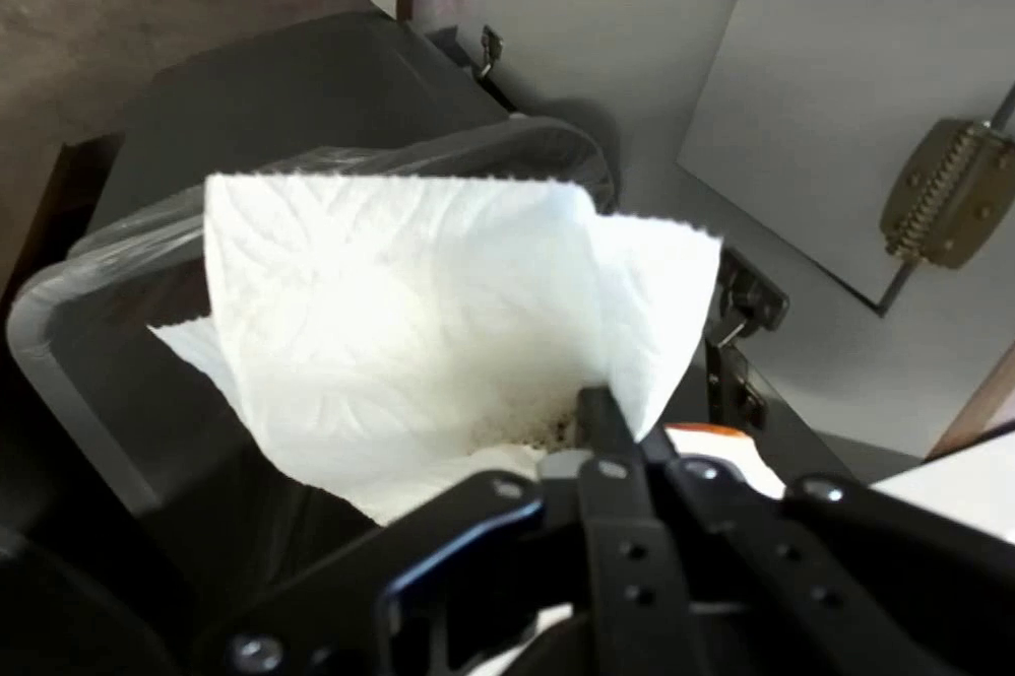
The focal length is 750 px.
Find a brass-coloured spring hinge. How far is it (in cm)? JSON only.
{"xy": [954, 192], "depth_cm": 27.7}
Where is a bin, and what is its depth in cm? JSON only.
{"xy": [90, 425], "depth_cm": 50.1}
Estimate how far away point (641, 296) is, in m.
0.16
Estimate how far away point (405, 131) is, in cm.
57.2
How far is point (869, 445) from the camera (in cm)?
32.1
